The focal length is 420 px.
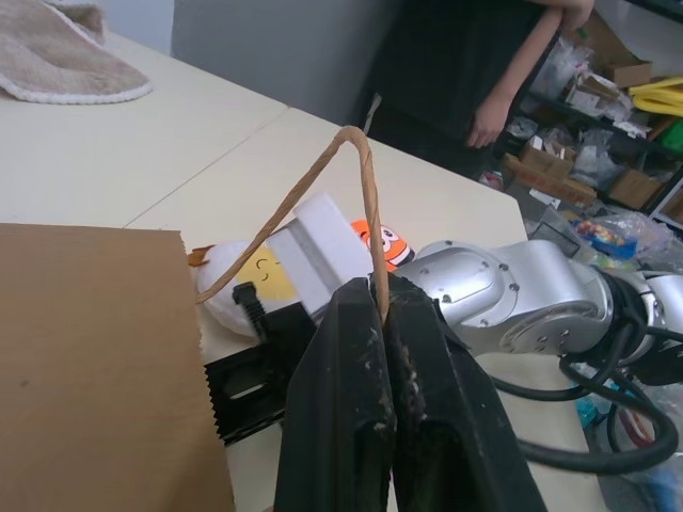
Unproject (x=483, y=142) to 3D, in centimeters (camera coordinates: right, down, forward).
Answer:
(33.6, -27.2, 98.6)

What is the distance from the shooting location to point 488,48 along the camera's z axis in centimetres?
91.0

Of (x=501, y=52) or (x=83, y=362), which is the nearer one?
(x=83, y=362)

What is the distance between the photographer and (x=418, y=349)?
0.065 metres

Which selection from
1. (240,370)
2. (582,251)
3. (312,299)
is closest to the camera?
(312,299)

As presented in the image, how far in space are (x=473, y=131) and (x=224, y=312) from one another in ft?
2.872

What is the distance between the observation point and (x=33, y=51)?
49.2 centimetres

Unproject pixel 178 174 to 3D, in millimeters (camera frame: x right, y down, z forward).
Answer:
(-158, -84, 421)

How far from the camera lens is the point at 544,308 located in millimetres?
212

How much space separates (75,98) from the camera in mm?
465

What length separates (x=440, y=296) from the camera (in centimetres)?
20.6

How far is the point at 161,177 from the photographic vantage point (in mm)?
406

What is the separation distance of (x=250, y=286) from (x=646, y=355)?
23.3 cm

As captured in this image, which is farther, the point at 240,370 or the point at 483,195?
the point at 483,195

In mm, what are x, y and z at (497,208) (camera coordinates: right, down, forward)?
(242, -77, 647)

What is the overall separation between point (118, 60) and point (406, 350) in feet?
2.133

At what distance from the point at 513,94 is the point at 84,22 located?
32.35 inches

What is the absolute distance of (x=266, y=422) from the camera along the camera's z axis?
19.1 centimetres

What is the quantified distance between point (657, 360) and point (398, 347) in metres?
0.258

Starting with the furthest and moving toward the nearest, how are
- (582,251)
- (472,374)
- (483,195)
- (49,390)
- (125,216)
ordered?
1. (582,251)
2. (483,195)
3. (125,216)
4. (49,390)
5. (472,374)

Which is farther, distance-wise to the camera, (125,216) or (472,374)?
(125,216)

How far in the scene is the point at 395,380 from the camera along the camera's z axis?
0.064 meters

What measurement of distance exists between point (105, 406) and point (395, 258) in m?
0.262
